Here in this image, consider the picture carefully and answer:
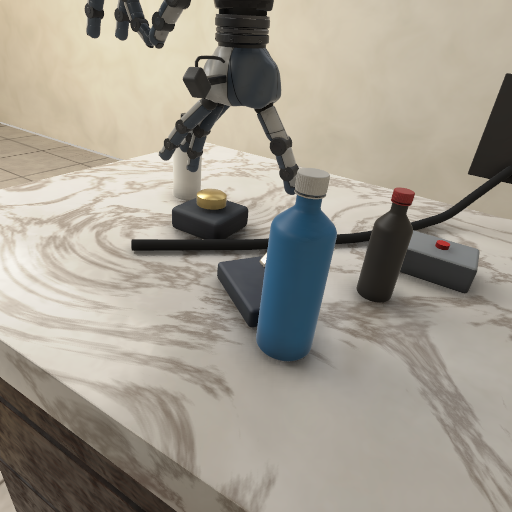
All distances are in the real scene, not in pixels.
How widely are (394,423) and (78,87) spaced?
450.5 centimetres

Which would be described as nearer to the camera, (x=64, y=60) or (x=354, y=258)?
(x=354, y=258)

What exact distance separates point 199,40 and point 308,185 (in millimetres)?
3208

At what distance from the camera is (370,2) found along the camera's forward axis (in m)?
2.372

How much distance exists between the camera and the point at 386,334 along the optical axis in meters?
0.512

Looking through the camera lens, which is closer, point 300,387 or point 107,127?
point 300,387

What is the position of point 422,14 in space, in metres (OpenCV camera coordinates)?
(0.992, -1.439, 2.264)

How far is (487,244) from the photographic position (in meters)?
0.808

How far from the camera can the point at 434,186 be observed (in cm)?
259.0

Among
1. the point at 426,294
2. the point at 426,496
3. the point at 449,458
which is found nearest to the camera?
the point at 426,496

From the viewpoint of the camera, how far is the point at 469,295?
0.621m

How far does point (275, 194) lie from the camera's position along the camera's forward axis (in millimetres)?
945

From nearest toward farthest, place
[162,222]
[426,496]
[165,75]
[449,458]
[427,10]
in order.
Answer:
[426,496], [449,458], [162,222], [427,10], [165,75]

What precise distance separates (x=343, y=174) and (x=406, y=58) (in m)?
0.843

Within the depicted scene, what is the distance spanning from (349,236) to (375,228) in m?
0.194

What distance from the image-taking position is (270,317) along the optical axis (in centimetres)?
42.5

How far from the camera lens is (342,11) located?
97.19 inches

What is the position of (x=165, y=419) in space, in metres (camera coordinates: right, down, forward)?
(-0.087, 0.158, 0.366)

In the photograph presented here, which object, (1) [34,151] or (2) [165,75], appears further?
(1) [34,151]

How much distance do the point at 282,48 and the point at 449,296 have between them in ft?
8.708

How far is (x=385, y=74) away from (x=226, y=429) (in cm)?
266.1

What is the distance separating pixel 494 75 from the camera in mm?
2203

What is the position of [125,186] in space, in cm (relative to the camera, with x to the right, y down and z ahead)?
(-30.6, -16.3, 89.0)
